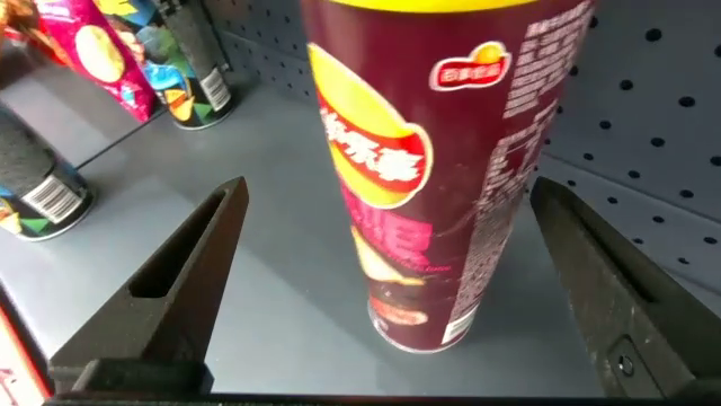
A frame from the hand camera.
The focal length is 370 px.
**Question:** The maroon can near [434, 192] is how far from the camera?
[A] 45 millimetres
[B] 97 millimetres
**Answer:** [B] 97 millimetres

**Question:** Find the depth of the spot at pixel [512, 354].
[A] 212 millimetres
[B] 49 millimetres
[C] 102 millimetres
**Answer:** [A] 212 millimetres

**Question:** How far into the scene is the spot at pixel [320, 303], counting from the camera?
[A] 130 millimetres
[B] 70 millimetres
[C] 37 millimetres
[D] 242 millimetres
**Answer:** [D] 242 millimetres

